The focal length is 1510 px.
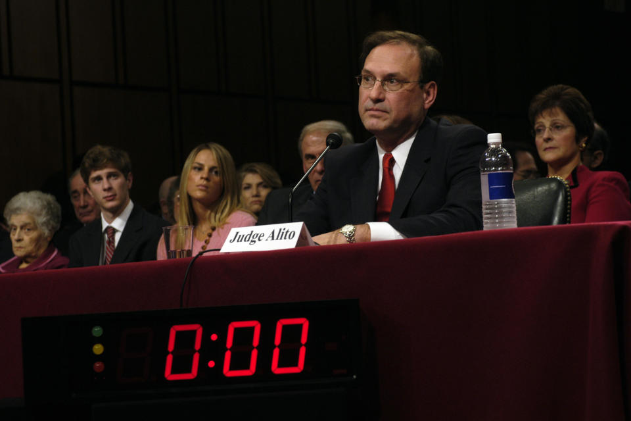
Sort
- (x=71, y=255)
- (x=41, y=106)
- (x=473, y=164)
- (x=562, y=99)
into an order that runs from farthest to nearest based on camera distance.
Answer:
1. (x=41, y=106)
2. (x=71, y=255)
3. (x=562, y=99)
4. (x=473, y=164)

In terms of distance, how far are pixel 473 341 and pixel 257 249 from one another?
0.68m

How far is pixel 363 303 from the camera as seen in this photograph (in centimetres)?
277

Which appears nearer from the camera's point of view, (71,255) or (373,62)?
(373,62)

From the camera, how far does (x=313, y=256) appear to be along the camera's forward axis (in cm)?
285

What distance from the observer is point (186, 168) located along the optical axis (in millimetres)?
7691

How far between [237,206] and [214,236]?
0.43 m

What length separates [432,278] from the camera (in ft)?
8.79

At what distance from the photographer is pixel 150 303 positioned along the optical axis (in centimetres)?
308

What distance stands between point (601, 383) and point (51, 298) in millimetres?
1366

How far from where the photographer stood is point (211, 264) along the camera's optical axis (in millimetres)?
3004

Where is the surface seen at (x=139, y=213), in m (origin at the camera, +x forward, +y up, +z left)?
(7.86, -0.02, 0.91)

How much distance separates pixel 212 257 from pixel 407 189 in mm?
1502

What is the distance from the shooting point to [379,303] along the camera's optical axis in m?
2.75

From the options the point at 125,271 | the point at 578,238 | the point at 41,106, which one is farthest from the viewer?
the point at 41,106

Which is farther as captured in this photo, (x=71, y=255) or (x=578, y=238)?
(x=71, y=255)

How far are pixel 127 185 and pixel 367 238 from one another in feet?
15.4

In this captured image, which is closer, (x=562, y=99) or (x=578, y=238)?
(x=578, y=238)

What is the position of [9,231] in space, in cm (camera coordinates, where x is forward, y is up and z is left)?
(945, -13, 191)

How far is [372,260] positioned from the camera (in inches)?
108

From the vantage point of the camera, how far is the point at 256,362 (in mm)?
2623

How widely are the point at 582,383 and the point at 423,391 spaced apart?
33 centimetres

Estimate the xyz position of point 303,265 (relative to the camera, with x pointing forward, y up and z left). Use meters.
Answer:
(2.86, -0.10, 0.02)
